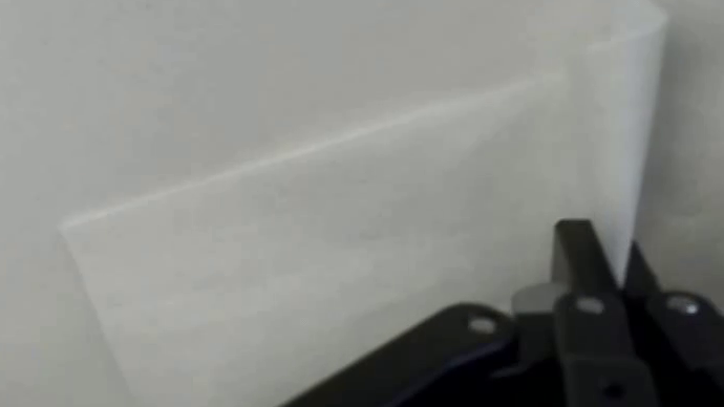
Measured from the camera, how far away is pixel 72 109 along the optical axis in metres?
0.18

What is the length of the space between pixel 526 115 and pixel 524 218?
0.95 inches

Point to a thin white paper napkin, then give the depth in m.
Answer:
(338, 245), 0.181 m

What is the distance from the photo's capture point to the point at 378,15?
0.17m

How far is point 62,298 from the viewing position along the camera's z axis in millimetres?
195

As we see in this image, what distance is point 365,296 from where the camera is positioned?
0.18 m

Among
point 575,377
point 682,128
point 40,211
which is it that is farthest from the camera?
point 40,211

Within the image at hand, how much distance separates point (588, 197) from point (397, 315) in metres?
0.05

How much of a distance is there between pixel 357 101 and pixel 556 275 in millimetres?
58

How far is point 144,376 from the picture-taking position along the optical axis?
0.20m

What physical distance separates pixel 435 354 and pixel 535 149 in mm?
73

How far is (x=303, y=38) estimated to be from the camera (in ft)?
0.55

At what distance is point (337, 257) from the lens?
0.595ft

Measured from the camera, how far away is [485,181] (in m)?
0.17

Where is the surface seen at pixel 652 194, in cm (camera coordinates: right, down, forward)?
(6.7, -0.2, 17.1)

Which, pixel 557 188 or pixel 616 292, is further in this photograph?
pixel 557 188

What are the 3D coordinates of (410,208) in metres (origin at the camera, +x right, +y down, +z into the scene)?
(0.011, 0.001, 0.176)

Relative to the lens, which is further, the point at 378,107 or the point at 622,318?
the point at 378,107
